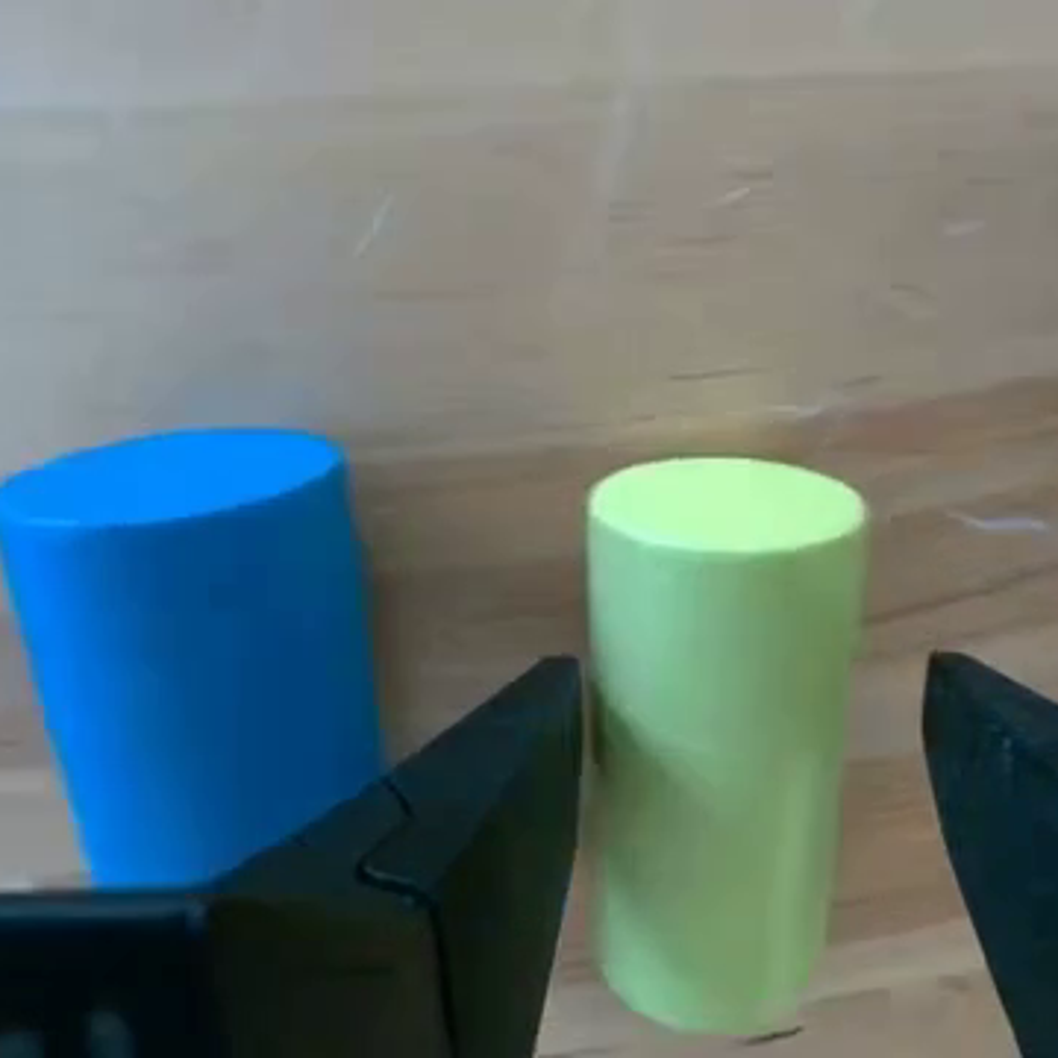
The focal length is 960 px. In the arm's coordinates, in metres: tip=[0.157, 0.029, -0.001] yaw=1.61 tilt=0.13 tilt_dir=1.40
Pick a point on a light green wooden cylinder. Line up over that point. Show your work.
Light green wooden cylinder: at (715, 733)
Where the gripper would land: (764, 695)
Gap right in the picture ~ -0.007 m
Gap up in the picture ~ 0.002 m
Picture right, in the arm's axes = (cos(yaw), sin(yaw)) = (cos(1.61), sin(1.61)) = (-0.039, 0.999)
Picture up, in the arm's axes = (-sin(yaw), cos(yaw)) = (-0.999, -0.039)
Move = gap right * picture right + gap up * picture up = -0.007 * (-0.039, 0.999) + 0.002 * (-0.999, -0.039) = (-0.002, -0.007) m
Target = tip + move = (0.157, 0.029) + (-0.002, -0.007) = (0.155, 0.022) m
Distance to move = sqrt((-0.002)**2 + (-0.007)**2) = 0.007 m
Lined up to begin with (within 0.02 m)? 0.007 < 0.02, so yes
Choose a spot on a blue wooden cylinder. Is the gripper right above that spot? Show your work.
Blue wooden cylinder: at (198, 648)
Where the gripper would land: (764, 695)
Gap right in the picture ~ -0.056 m
Gap up in the picture ~ 0.015 m
Picture right, in the arm's axes = (cos(yaw), sin(yaw)) = (cos(1.61), sin(1.61)) = (-0.039, 0.999)
Picture up, in the arm's axes = (-sin(yaw), cos(yaw)) = (-0.999, -0.039)
Move = gap right * picture right + gap up * picture up = -0.056 * (-0.039, 0.999) + 0.015 * (-0.999, -0.039) = (-0.013, -0.057) m
Target = tip + move = (0.157, 0.029) + (-0.013, -0.057) = (0.144, -0.028) m
Distance to move = sqrt((-0.013)**2 + (-0.057)**2) = 0.058 m
Lined up (within 0.02 m)? 0.058 >= 0.02, so no
